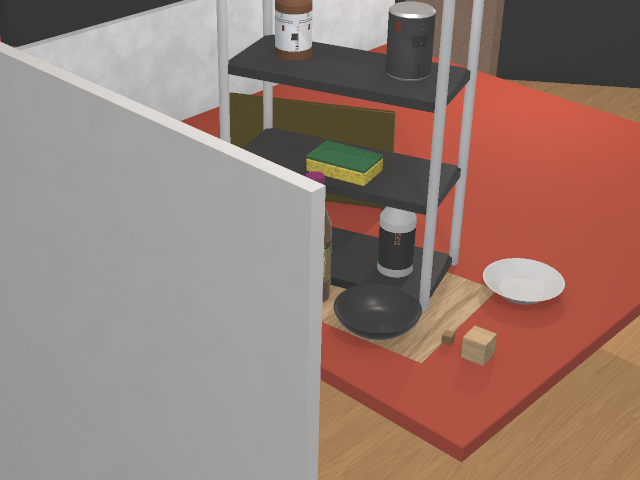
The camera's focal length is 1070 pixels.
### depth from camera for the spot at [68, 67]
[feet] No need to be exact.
That's 7 feet.

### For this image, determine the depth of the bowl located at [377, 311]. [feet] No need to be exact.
6 feet, roughly.

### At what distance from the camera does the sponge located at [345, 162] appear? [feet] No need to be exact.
About 6 feet.

